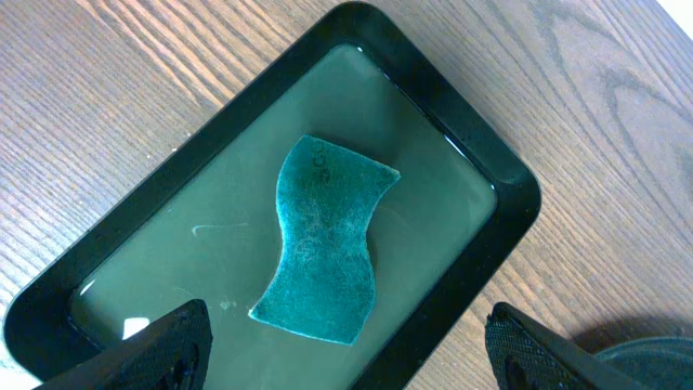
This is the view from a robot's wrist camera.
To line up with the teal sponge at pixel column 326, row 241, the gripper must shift left.
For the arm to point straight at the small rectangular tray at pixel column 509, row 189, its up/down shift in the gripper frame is 0.035 meters down.
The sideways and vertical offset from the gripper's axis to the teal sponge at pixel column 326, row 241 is 0.013 meters to the left and 0.044 meters down.
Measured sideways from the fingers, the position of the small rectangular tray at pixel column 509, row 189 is 0.116 meters to the right.
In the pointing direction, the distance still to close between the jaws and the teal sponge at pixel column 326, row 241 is 0.105 meters.
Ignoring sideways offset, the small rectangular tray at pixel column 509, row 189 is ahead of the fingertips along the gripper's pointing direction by 0.160 meters.
